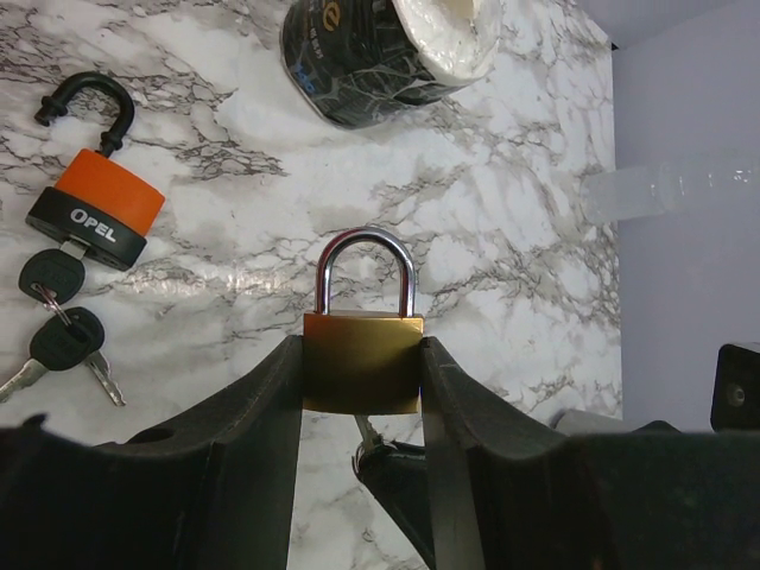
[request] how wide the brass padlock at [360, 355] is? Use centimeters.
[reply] Probably around 3.6 cm.
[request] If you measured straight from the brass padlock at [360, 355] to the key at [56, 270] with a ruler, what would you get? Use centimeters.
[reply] Best guess: 15.3 cm.
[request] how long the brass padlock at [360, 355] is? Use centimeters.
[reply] Roughly 5.7 cm at its longest.
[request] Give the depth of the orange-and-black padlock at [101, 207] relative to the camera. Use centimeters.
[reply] About 21.1 cm from the camera.
